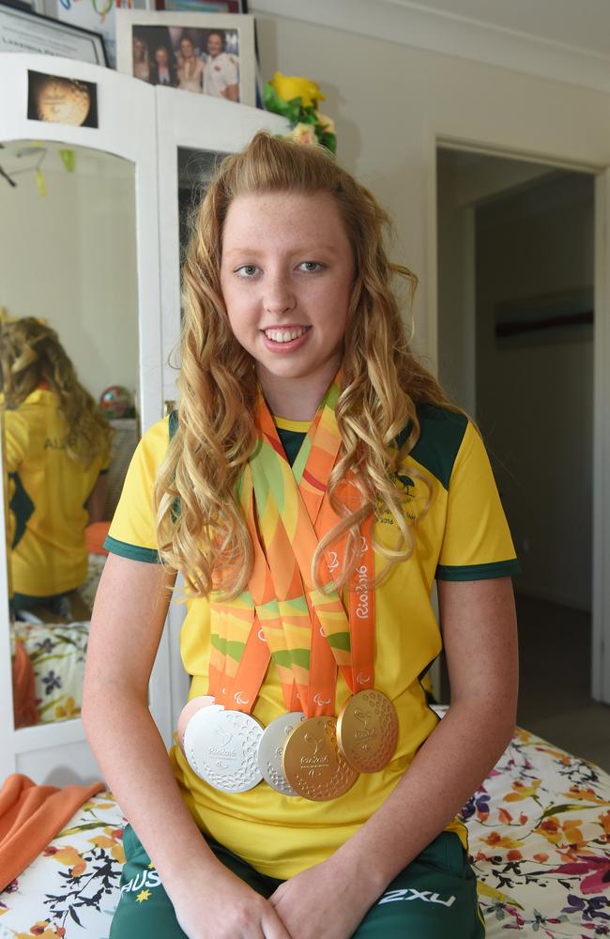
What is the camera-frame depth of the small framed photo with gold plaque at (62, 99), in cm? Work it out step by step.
Opposite edges: (27, 95), (97, 107)
True span across the line of sight ~ 17.6 cm
Span in pixels = sqrt((97 - 27)**2 + (107 - 95)**2) = 71 px
Focal length ~ 800 px
Distance from the camera = focal length * true span / span in pixels = 800 * 17.6 / 71 = 198.3 cm
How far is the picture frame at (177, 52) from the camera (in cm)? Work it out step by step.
Opposite edges: (116, 54), (256, 60)
True span across the line of sight ~ 39.3 cm
Span in pixels = sqrt((256 - 116)**2 + (60 - 54)**2) = 140 px
Distance from the camera = focal length * true span / span in pixels = 800 * 39.3 / 140 = 224.6 cm
